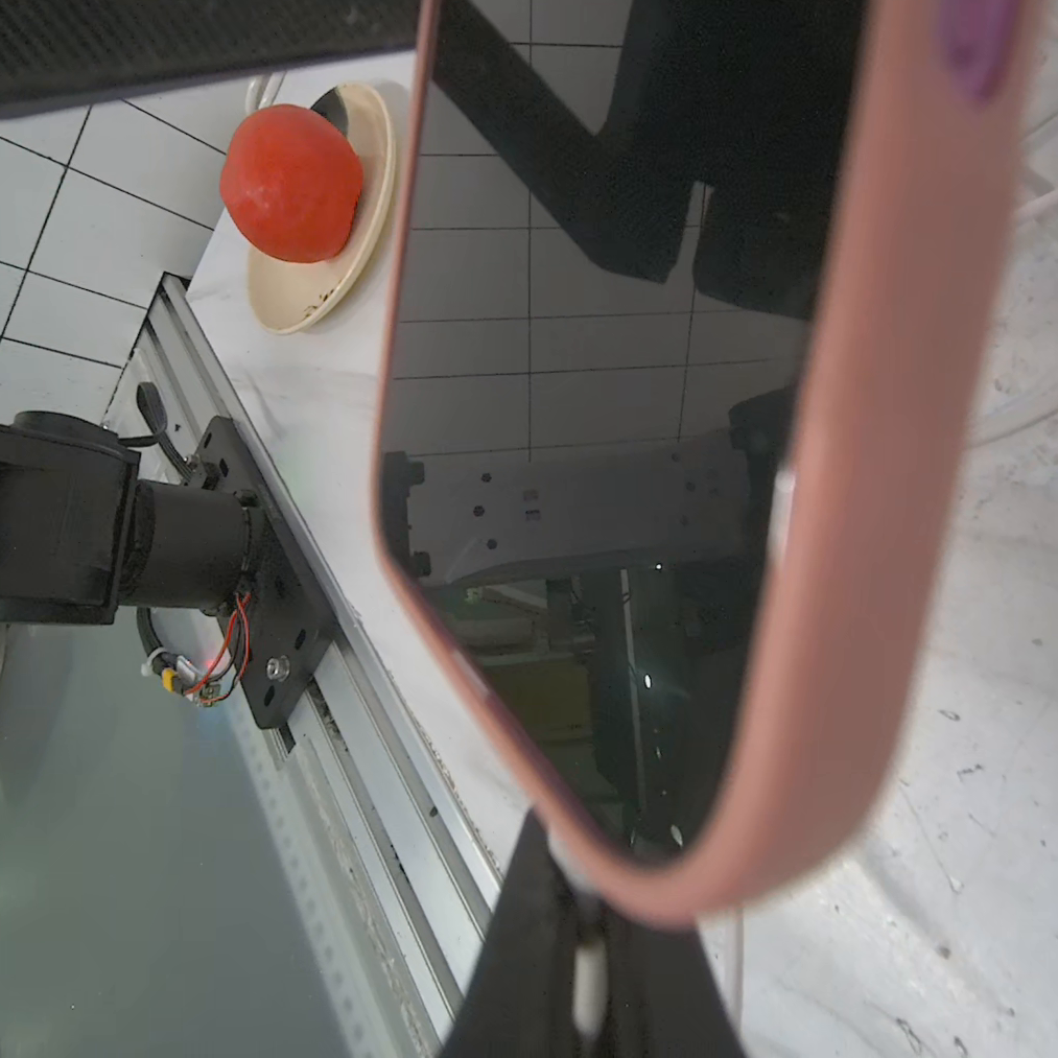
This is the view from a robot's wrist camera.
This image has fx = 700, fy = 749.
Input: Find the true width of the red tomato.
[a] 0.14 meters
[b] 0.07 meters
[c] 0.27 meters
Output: b
